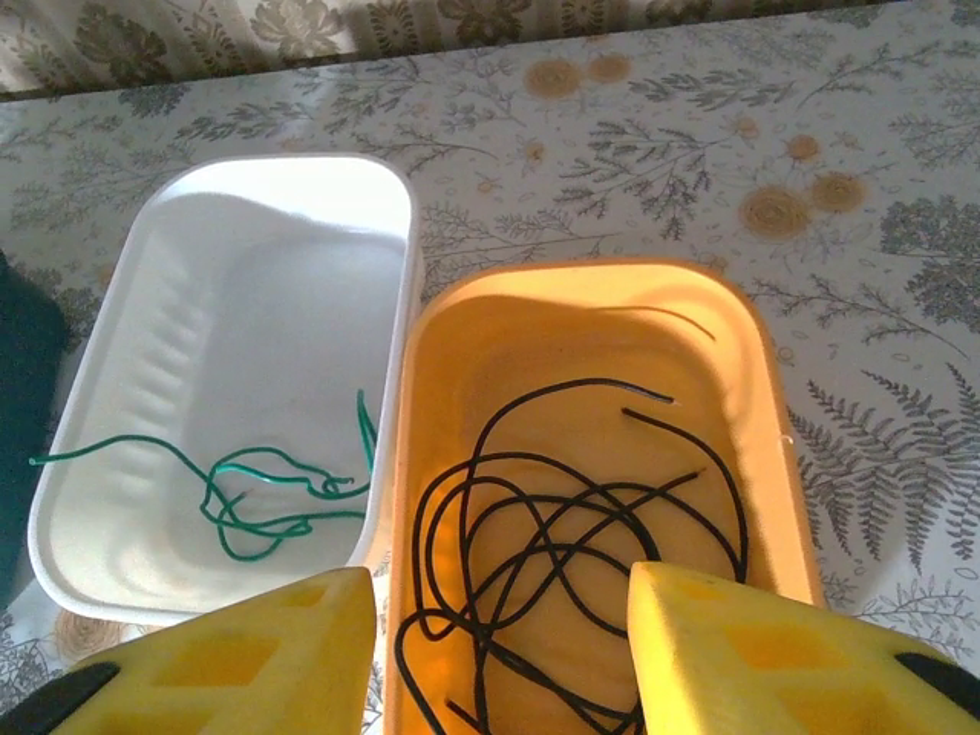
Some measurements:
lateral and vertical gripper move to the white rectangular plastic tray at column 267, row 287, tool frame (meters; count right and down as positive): (-0.142, 0.042)
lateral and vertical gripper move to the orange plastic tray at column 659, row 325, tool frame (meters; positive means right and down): (0.088, 0.042)
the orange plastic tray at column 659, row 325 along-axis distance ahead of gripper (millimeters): 226
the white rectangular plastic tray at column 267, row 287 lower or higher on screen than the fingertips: higher
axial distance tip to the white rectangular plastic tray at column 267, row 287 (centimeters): 29.3
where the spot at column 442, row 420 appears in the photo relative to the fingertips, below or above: above
